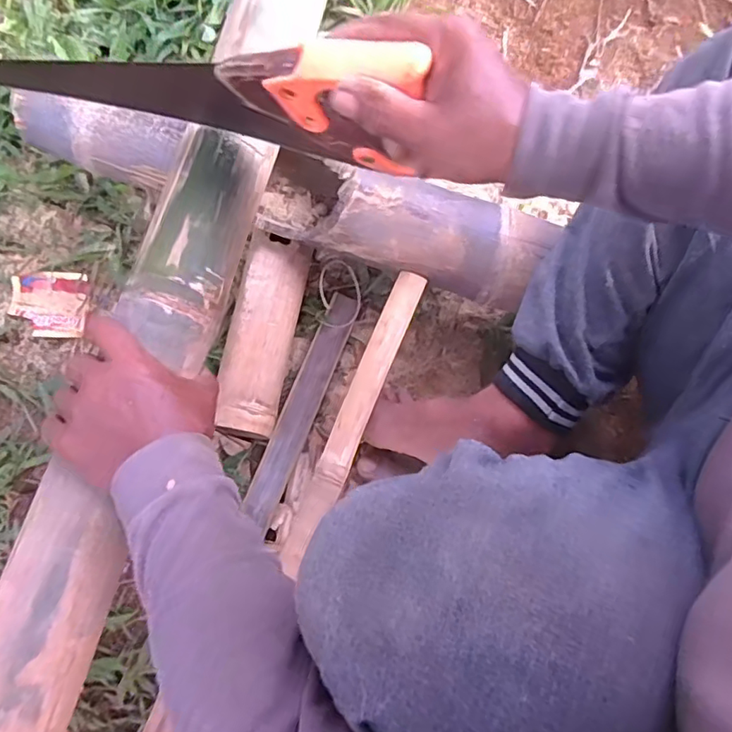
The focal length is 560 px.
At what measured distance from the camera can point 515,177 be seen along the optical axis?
1.079ft

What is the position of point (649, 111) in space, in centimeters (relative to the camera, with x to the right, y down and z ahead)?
(15.2, -13.6, 30.3)

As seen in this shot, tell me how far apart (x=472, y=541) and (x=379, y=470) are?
1.316 feet

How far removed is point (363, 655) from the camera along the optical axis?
193 millimetres

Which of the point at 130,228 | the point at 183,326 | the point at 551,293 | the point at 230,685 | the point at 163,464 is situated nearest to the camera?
the point at 230,685

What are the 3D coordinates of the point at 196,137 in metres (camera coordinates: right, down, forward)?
(-0.138, -0.186, 0.455)

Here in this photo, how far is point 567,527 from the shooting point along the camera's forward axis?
0.711ft

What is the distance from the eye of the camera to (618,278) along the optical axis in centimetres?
45.5

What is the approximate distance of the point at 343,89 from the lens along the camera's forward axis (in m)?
0.312

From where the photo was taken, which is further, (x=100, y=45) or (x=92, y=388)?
(x=100, y=45)

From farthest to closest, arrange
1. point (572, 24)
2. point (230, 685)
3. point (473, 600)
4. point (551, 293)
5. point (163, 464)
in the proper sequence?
1. point (572, 24)
2. point (551, 293)
3. point (163, 464)
4. point (230, 685)
5. point (473, 600)

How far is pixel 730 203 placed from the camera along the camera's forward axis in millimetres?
311

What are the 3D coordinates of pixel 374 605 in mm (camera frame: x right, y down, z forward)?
(3, 84, 195)

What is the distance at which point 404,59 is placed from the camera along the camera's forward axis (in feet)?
1.022

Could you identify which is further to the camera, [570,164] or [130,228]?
[130,228]

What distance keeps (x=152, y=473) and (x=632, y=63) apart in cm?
77.4

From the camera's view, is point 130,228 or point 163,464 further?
point 130,228

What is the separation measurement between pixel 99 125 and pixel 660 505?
56.8 cm

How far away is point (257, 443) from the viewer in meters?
0.623

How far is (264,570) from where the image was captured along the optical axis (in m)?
0.312

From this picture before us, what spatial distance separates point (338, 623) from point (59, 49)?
77.5 centimetres

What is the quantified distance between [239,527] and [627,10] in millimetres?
831

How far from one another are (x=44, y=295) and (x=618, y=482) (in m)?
0.636
